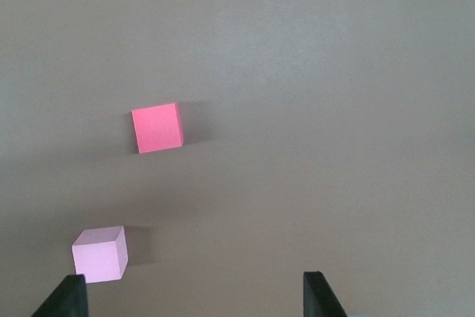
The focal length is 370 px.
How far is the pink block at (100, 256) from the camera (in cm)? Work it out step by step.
Physical size ≈ 7.9 cm
Endpoints: (97, 228), (103, 281)
Size in the image = sqrt((103 - 97)^2 + (281 - 228)^2) = 53 px
Depth = focal length * physical size / size in the image = 370 * 7.9 / 53 = 55.2 cm
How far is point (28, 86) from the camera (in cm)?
54.0
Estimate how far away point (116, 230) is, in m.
0.56
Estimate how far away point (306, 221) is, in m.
0.59
